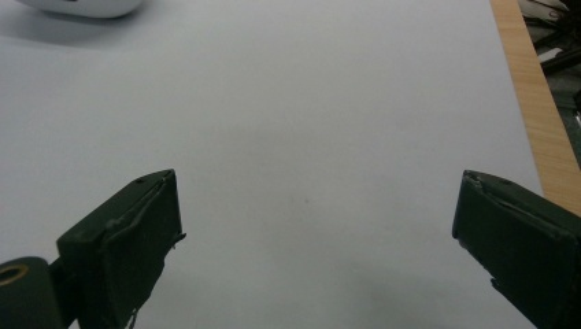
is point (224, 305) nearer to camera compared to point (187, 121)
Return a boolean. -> True
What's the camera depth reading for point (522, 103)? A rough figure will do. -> 9 inches.
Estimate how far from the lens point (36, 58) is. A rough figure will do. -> 9 inches.
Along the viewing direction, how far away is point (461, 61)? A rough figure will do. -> 9 inches.
